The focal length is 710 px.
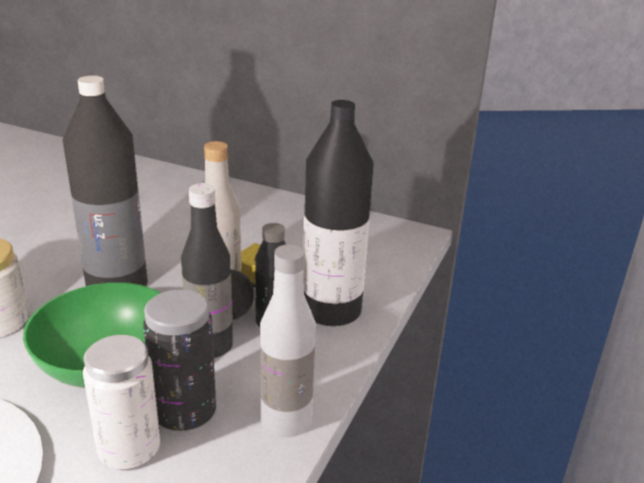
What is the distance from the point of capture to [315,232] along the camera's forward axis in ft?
3.058

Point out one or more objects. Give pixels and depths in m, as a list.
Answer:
- bottle (287, 350): 0.750 m
- jar (181, 358): 0.759 m

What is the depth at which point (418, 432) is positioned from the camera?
150.4 centimetres

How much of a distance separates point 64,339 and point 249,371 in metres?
0.240

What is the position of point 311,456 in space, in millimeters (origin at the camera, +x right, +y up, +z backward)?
(-12, -240, -792)

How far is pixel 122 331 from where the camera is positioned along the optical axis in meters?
0.957

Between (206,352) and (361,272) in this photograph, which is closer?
(206,352)

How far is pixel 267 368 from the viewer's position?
0.774 meters

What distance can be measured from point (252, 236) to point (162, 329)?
47.1cm

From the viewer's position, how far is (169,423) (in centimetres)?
80.8

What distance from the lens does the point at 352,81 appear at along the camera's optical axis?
119.6 cm

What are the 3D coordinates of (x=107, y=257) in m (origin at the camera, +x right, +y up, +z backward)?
(-0.296, -0.021, -0.994)

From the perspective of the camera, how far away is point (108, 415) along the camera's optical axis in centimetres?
72.4

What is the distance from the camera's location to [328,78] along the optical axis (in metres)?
1.212

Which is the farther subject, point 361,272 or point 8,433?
point 361,272

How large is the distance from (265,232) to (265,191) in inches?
17.23

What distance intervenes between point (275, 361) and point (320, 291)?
224mm
